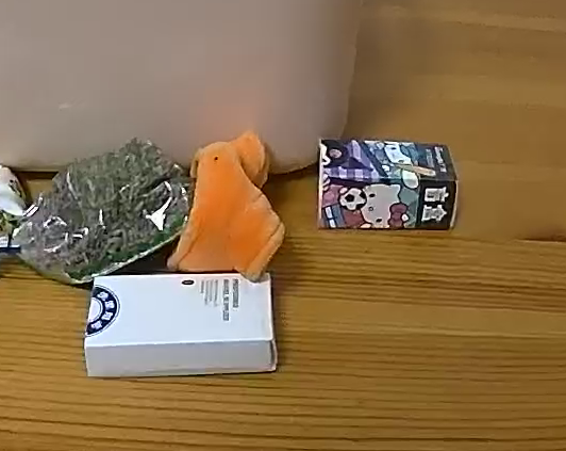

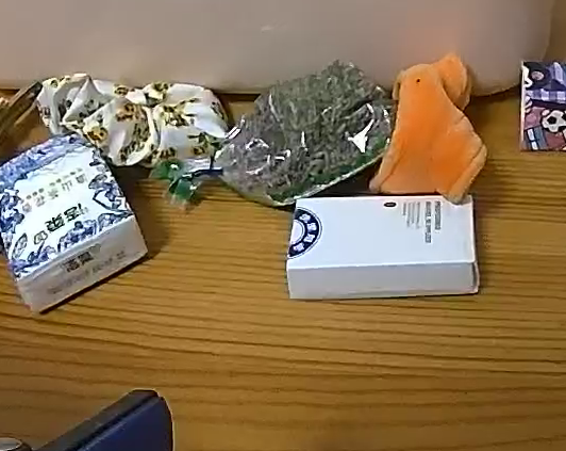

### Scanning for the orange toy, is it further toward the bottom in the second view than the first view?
No.

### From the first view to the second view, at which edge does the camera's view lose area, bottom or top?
Top.

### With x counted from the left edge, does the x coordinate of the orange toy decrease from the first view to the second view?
No.

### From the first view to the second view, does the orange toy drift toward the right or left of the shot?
Right.

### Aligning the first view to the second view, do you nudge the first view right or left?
Right.

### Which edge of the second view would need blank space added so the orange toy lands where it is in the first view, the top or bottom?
Top.

